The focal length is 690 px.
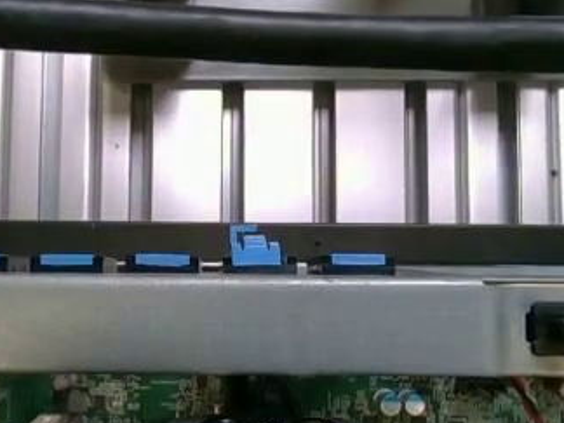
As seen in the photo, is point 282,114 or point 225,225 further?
point 282,114

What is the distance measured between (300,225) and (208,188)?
0.04m

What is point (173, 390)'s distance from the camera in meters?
0.27

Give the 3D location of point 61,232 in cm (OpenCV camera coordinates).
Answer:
(-8.9, 0.8, 27.0)

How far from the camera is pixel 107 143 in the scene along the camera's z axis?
0.29 metres

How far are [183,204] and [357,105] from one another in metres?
0.09

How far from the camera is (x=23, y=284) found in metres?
0.12

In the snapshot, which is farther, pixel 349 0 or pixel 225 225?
pixel 349 0

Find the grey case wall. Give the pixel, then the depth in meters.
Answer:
(171, 321), 0.118 meters

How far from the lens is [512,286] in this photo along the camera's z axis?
0.13 m

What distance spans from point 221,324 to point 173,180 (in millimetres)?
178

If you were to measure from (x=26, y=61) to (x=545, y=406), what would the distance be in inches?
10.03

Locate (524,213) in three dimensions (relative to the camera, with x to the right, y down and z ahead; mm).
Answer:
(103, 1, 307)

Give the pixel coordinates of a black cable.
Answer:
[204,35]

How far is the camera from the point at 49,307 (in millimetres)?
116

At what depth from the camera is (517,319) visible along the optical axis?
0.413 feet

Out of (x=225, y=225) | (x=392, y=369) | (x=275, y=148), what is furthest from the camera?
(x=275, y=148)

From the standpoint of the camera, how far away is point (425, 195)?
0.992 ft

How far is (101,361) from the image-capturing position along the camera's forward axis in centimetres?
11.6
